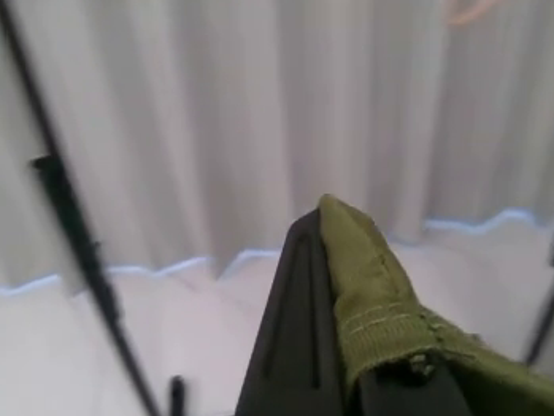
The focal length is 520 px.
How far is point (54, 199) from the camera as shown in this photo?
61.8 cm

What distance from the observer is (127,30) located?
43.96 inches

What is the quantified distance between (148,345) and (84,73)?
0.664m

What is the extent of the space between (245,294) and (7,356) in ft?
2.056

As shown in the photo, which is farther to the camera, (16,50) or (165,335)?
(165,335)

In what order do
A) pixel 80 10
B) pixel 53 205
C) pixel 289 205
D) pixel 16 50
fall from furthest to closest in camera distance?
pixel 289 205 > pixel 80 10 > pixel 53 205 > pixel 16 50

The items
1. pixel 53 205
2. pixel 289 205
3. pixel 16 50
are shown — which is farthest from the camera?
pixel 289 205

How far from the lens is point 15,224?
134.5 cm

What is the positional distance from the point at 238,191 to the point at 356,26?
0.509 meters

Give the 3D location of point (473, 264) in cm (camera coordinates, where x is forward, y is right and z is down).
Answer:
(145.0, 56.1, 16.2)

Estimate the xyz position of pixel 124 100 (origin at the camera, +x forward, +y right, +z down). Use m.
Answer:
(1.194, -0.346, -0.242)

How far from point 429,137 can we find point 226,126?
20.28 inches

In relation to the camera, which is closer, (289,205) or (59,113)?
(59,113)

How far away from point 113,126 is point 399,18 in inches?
27.45

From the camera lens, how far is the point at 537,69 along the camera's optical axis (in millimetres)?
1312

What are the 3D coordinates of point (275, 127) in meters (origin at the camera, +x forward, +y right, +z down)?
(1.284, -0.002, -0.195)

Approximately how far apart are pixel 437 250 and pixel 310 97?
23.61 inches

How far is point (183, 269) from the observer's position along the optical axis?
1.493 meters

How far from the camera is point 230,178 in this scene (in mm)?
1364

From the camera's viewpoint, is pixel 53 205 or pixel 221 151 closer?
pixel 53 205

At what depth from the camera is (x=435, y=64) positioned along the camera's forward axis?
1.220 m

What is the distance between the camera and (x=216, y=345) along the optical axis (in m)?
1.278

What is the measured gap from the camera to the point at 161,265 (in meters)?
1.483
